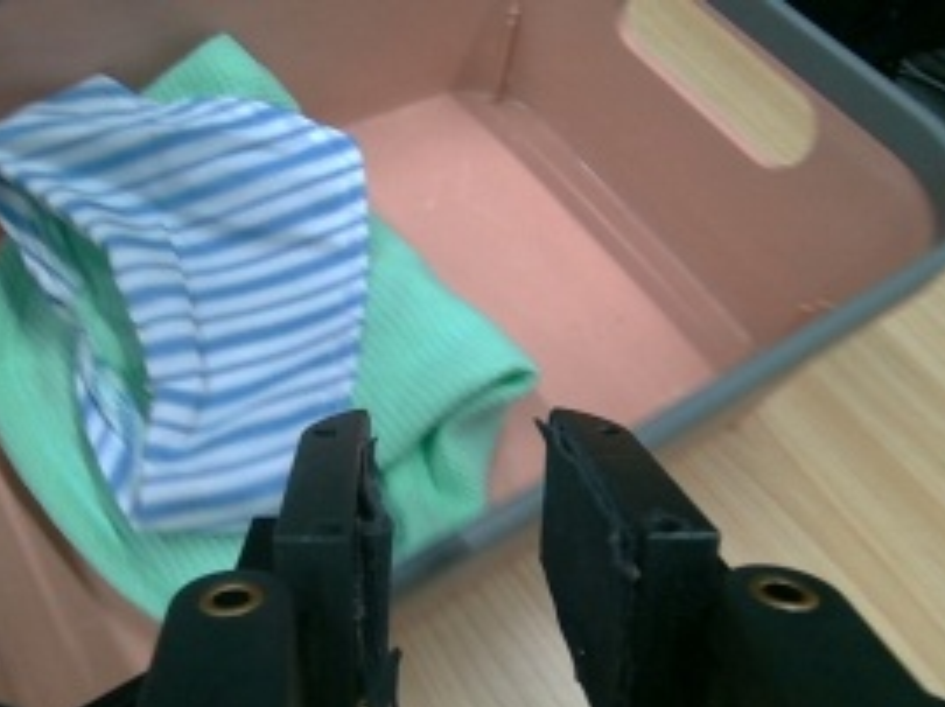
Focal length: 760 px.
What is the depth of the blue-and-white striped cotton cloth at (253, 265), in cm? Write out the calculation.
Physical span ~ 9.0 cm
Opposite edges: (78, 340), (365, 218)
Span in pixels = sqrt((365 - 78)**2 + (340 - 218)**2) = 312 px
Depth = focal length * physical span / span in pixels = 760 * 9.0 / 312 = 21.9 cm
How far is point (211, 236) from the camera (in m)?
0.226
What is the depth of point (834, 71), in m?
0.206
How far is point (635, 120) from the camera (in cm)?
26.8
